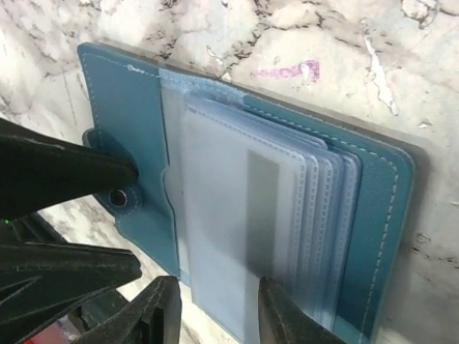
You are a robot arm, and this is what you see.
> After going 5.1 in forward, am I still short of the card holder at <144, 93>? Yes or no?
no
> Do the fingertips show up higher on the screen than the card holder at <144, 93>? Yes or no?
No.
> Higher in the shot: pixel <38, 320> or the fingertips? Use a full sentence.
In the shot, the fingertips appear higher than pixel <38, 320>.
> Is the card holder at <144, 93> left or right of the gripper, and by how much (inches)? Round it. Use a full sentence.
The side-to-side move that centers the gripper on the card holder at <144, 93> is 1 in left.
